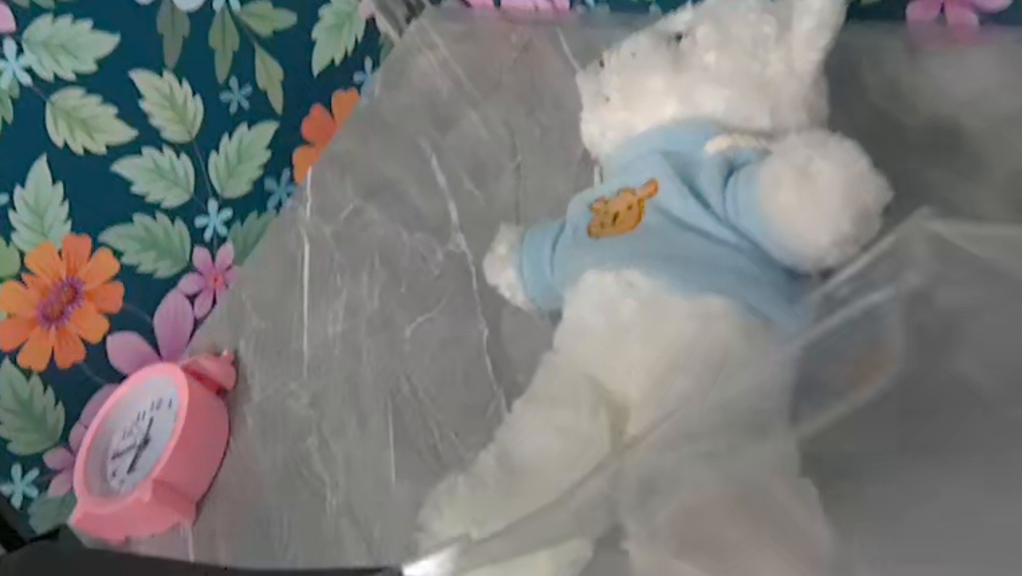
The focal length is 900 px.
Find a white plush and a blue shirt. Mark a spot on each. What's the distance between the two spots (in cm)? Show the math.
White plush: pixel (655, 355), depth: about 37.4 cm
Blue shirt: pixel (672, 220), depth: about 39.2 cm
Gap in the image plane: about 5.4 cm
Depth gap = 39.2 - 37.4 = 1.8 cm
Straight-line distance = sqrt(gap in the image plane^2 + depth gap^2) = sqrt(5.4^2 + 1.8^2) = 5.7 cm
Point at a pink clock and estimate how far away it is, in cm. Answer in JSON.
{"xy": [154, 445], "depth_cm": 60.4}
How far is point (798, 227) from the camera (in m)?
0.339
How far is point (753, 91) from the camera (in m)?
0.409
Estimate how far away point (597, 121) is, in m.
0.446
